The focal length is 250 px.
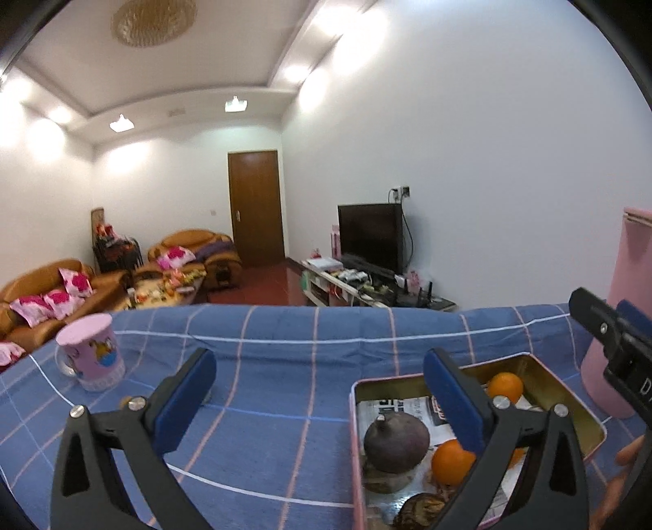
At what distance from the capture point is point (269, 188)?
4.218 metres

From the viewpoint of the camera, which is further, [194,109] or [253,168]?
[253,168]

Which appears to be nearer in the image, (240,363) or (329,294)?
(240,363)

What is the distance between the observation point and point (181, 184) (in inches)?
141.03

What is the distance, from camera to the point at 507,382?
171 millimetres

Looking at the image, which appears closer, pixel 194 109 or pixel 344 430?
pixel 344 430

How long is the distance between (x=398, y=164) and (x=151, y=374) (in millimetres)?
1734

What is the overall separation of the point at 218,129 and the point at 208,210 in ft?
4.988

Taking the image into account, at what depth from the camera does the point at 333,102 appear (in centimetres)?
213.8

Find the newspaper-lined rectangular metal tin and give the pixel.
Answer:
(571, 398)

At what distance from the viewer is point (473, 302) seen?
1142mm

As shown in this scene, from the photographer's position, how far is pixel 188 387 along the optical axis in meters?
0.077

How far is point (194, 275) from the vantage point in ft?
6.932

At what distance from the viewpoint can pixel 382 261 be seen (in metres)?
1.659

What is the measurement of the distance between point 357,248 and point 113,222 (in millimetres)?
4127

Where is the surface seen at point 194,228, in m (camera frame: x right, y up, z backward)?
(-2.099, 0.853, -3.828)

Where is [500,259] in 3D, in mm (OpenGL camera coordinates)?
(861, 91, -949)

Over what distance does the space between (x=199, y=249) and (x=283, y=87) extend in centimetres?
271.2
